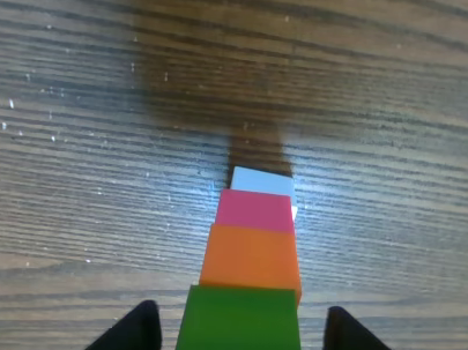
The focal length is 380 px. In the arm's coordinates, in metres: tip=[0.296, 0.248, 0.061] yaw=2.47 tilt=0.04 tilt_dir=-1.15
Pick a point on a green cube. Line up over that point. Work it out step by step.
Green cube: at (239, 347)
Spot straight below the gripper: (250, 196)
Error right in the image ~ 0.001 m
Error up in the image ~ 0.011 m (as if seen from straight overhead; perspective puts the point's pixel below the landing spot)
Image right, in the arm's axes = (cos(yaw), sin(yaw)) = (cos(2.47), sin(2.47)) = (-0.783, 0.622)
Image up, in the arm's axes = (-sin(yaw), cos(yaw)) = (-0.622, -0.783)
Move = error right * image right + error up * image up = 0.001 * (-0.783, 0.622) + 0.011 * (-0.622, -0.783) = (-0.008, -0.008) m
Goal = tip + move = (0.296, 0.248) + (-0.008, -0.008) = (0.288, 0.240) m
Distance to move = sqrt((-0.008)**2 + (-0.008)**2) = 0.011 m
Lined up before moving (within 0.02 m)? 0.011 < 0.02, so yes
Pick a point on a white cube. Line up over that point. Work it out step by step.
White cube: at (264, 181)
Spot straight below the gripper: (250, 196)
Error right in the image ~ 0.006 m
Error up in the image ~ 0.009 m
Image right, in the arm's axes = (cos(yaw), sin(yaw)) = (cos(2.47), sin(2.47)) = (-0.783, 0.622)
Image up, in the arm's axes = (-sin(yaw), cos(yaw)) = (-0.622, -0.783)
Move = error right * image right + error up * image up = 0.006 * (-0.783, 0.622) + 0.009 * (-0.622, -0.783) = (-0.010, -0.003) m
Goal = tip + move = (0.296, 0.248) + (-0.010, -0.003) = (0.286, 0.245) m
Distance to move = sqrt((-0.010)**2 + (-0.003)**2) = 0.010 m
Lined up before moving (within 0.02 m)? 0.010 < 0.02, so yes
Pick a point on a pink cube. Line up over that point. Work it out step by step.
Pink cube: at (255, 211)
Spot straight below the gripper: (250, 196)
Error right in the image ~ 0.003 m
Error up in the image ~ 0.015 m (as if seen from straight overhead; perspective puts the point's pixel below the landing spot)
Image right, in the arm's axes = (cos(yaw), sin(yaw)) = (cos(2.47), sin(2.47)) = (-0.783, 0.622)
Image up, in the arm's axes = (-sin(yaw), cos(yaw)) = (-0.622, -0.783)
Move = error right * image right + error up * image up = 0.003 * (-0.783, 0.622) + 0.015 * (-0.622, -0.783) = (-0.012, -0.010) m
Goal = tip + move = (0.296, 0.248) + (-0.012, -0.010) = (0.284, 0.238) m
Distance to move = sqrt((-0.012)**2 + (-0.010)**2) = 0.016 m
Lined up before moving (within 0.02 m)? 0.016 < 0.02, so yes
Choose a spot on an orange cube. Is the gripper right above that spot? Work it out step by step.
Orange cube: at (252, 260)
Spot straight below the gripper: (250, 196)
Error right in the image ~ 0.002 m
Error up in the image ~ 0.013 m (as if seen from straight overhead; perspective puts the point's pixel below the landing spot)
Image right, in the arm's axes = (cos(yaw), sin(yaw)) = (cos(2.47), sin(2.47)) = (-0.783, 0.622)
Image up, in the arm's axes = (-sin(yaw), cos(yaw)) = (-0.622, -0.783)
Move = error right * image right + error up * image up = 0.002 * (-0.783, 0.622) + 0.013 * (-0.622, -0.783) = (-0.010, -0.009) m
Goal = tip + move = (0.296, 0.248) + (-0.010, -0.009) = (0.286, 0.239) m
Distance to move = sqrt((-0.010)**2 + (-0.009)**2) = 0.013 m
Lined up (within 0.02 m)? 0.013 < 0.02, so yes
